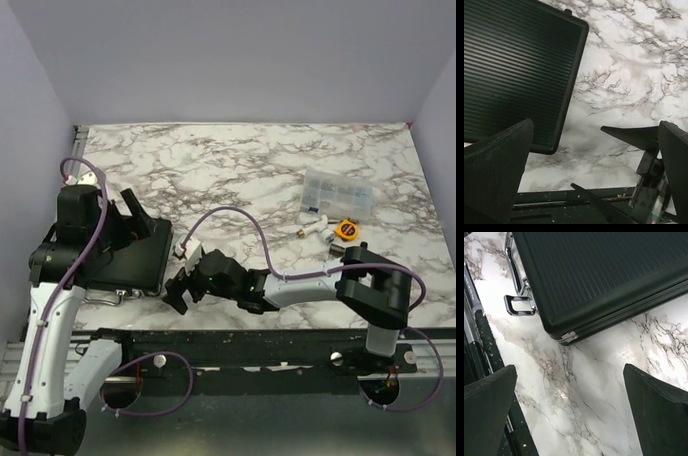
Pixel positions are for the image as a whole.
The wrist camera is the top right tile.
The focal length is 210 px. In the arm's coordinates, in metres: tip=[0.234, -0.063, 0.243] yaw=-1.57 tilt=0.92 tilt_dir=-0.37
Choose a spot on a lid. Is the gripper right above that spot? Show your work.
Lid: pixel (494, 59)
Spot straight below the gripper: (549, 108)
Gap right in the image ≈ -0.069 m
Gap up in the image ≈ 0.065 m
Image right, in the arm's axes = (cos(yaw), sin(yaw)) = (cos(-1.57), sin(-1.57)) = (0.001, -1.000)
Image up, in the arm's axes = (-sin(yaw), cos(yaw)) = (1.000, 0.001)
Move = gap right × image right + gap up × image up = -0.069 × (0.001, -1.000) + 0.065 × (1.000, 0.001) = (0.065, 0.069) m
New position = tip + move = (0.234, -0.063) + (0.065, 0.069) = (0.299, 0.006) m
Length of the move = √(0.065² + 0.069²) = 0.095 m
Lined up (within 0.02 m)? 0.095 ≥ 0.02, so no
